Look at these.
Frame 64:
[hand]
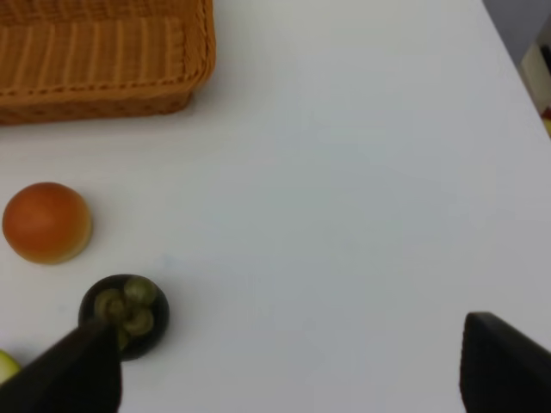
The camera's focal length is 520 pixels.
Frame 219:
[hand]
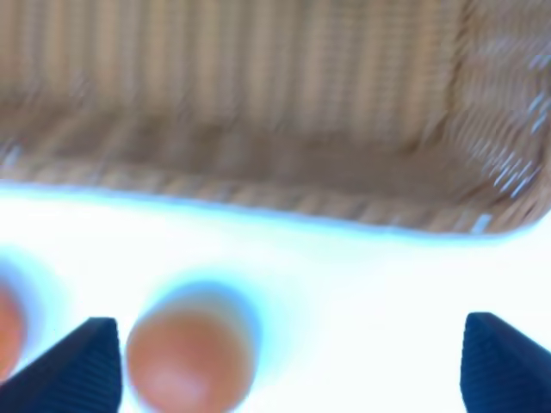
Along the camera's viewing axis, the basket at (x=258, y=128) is 10.5 inches out.
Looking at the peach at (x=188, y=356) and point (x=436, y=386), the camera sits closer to the peach at (x=188, y=356).
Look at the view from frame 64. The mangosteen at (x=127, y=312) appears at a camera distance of 14.1 inches.
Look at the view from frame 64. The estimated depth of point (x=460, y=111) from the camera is 19.8 inches.
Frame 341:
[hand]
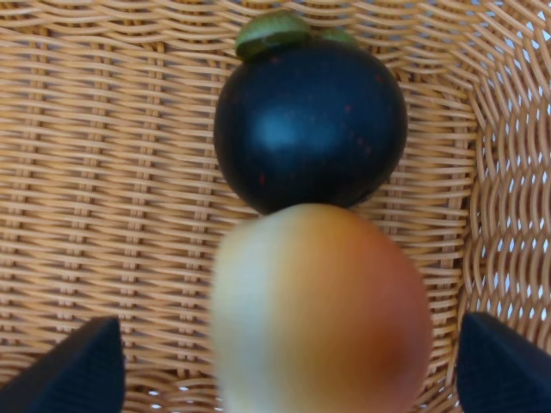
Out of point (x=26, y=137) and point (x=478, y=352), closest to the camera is point (x=478, y=352).
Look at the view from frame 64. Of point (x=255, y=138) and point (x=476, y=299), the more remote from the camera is point (x=255, y=138).
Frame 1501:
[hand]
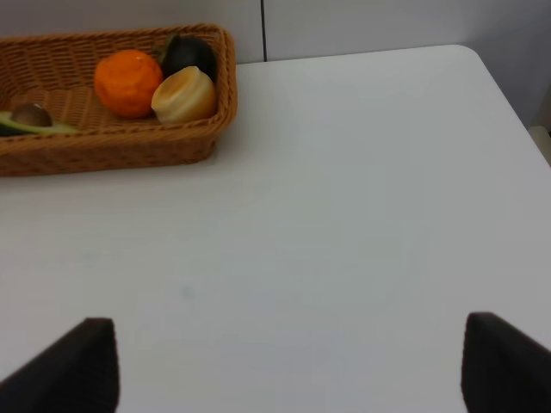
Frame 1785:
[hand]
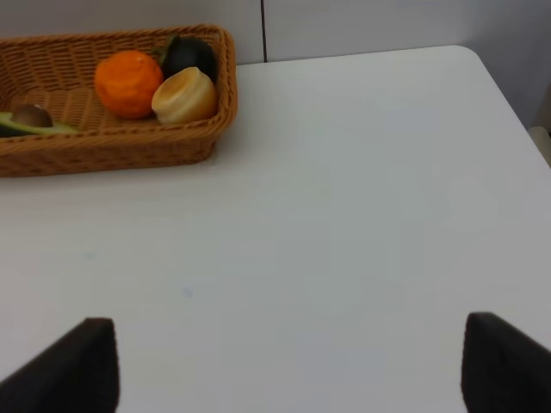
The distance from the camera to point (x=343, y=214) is 18.8 inches.
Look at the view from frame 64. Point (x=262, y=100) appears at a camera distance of 20.2 inches.
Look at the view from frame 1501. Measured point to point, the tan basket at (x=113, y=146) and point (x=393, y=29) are 14.2 inches apart.
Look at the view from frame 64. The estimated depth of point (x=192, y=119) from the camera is 19.8 inches.
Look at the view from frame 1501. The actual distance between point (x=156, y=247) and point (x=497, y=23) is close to 18.9 inches.
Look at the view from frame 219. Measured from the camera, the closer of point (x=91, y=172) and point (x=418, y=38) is point (x=91, y=172).
